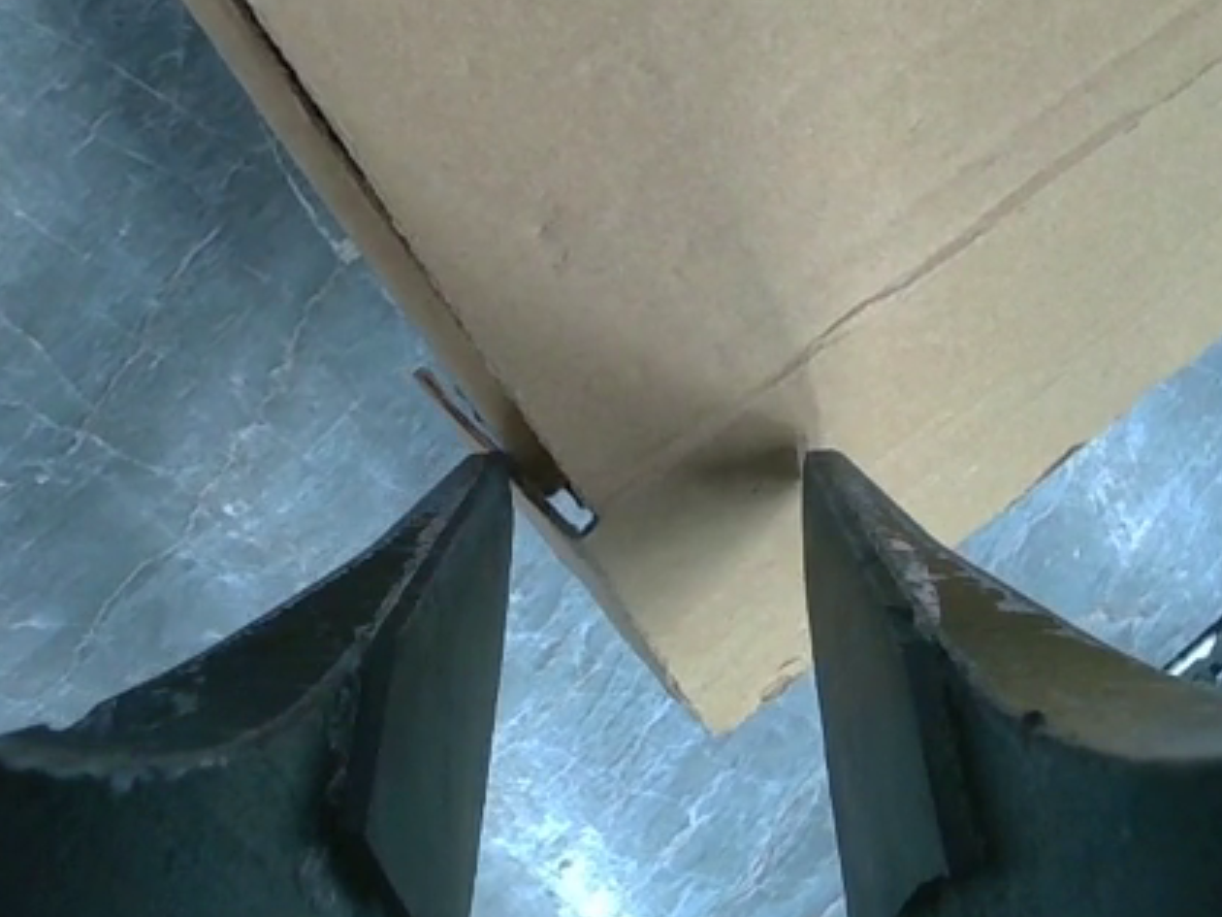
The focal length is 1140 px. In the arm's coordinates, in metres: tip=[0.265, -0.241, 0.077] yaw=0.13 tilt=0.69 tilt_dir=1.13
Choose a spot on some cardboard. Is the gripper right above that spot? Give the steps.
Cardboard: at (848, 42)
Going straight down, the gripper lands at: (642, 470)
Gap right in the image ≈ 0.026 m
Gap up in the image ≈ 0.054 m
Image right, in the arm's axes = (cos(yaw), sin(yaw)) = (cos(0.13), sin(0.13)) = (0.992, 0.130)
Image up, in the arm's axes = (-sin(yaw), cos(yaw)) = (-0.130, 0.992)
Move = gap right · image right + gap up · image up = 0.026 · (0.992, 0.130) + 0.054 · (-0.130, 0.992) = (0.019, 0.057) m
Target = tip + move = (0.265, -0.241) + (0.019, 0.057) = (0.284, -0.184) m
Distance to move = √(0.019² + 0.057²) = 0.060 m
Lined up (within 0.02 m)? 0.060 ≥ 0.02, so no
